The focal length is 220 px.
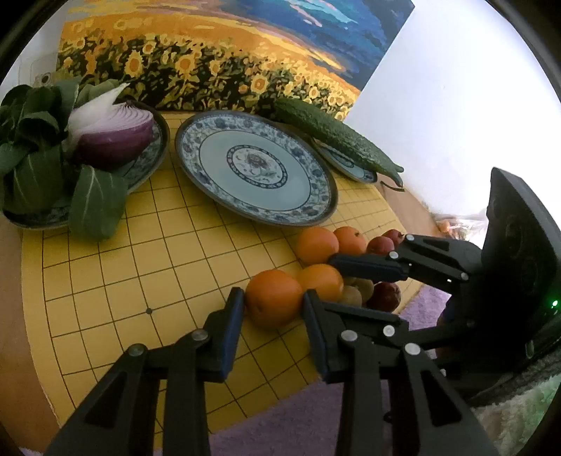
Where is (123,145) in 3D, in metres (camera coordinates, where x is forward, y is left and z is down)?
(0.101, 0.092, -0.058)

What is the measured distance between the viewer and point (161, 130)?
6.31 inches

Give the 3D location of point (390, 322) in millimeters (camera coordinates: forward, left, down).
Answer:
(102, -68, 47)

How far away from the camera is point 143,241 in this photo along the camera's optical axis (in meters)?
0.123

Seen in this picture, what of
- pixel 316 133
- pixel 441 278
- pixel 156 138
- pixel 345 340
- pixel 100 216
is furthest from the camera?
pixel 316 133

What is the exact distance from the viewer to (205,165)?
0.574ft

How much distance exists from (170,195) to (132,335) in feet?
0.344

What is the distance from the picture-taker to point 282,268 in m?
0.162

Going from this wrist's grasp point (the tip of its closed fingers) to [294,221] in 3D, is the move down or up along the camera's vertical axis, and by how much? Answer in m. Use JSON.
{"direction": "up", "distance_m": 0.049}

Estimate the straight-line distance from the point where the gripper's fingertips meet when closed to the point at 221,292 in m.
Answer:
0.031

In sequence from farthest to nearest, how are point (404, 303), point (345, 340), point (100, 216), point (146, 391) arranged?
1. point (404, 303)
2. point (100, 216)
3. point (345, 340)
4. point (146, 391)

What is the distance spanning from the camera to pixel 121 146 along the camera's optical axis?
0.332 feet

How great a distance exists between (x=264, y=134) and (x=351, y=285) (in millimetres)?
203

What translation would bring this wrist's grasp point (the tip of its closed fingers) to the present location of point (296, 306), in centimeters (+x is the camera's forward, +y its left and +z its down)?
(-1.6, -1.4, 0.2)

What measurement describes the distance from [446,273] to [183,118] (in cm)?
30.1

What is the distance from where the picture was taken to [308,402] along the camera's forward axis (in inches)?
4.17

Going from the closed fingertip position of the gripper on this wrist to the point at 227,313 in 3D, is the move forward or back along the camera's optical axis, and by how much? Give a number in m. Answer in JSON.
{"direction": "back", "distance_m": 0.038}

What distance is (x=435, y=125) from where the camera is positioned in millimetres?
332

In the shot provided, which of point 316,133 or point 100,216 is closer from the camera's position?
point 100,216

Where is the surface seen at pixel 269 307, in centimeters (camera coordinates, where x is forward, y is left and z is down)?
(11.1, 0.1, 3.7)

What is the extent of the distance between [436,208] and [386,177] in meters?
0.227

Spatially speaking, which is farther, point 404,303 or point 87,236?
point 404,303

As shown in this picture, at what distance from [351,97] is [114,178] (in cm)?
41.6

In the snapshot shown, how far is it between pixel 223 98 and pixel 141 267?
243mm

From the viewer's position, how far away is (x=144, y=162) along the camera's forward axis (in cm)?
14.0

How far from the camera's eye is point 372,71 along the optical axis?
11.21 inches

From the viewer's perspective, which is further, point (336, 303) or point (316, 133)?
point (316, 133)
